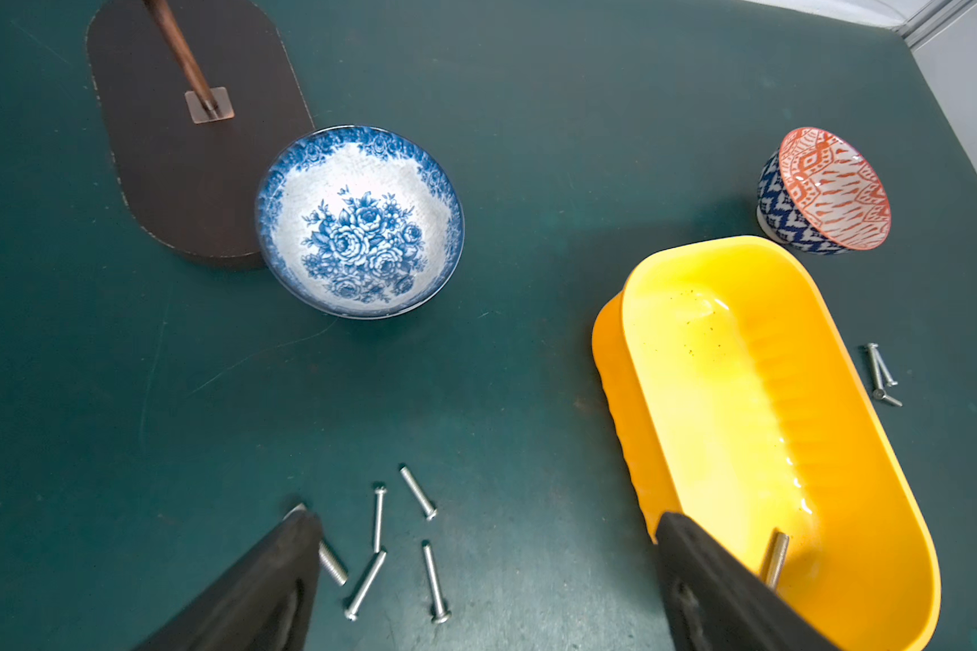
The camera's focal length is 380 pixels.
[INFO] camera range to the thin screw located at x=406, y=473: 23.4 cm
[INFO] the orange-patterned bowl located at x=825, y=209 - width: 12.1 cm
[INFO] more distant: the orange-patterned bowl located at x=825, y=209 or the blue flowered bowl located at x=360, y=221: the orange-patterned bowl
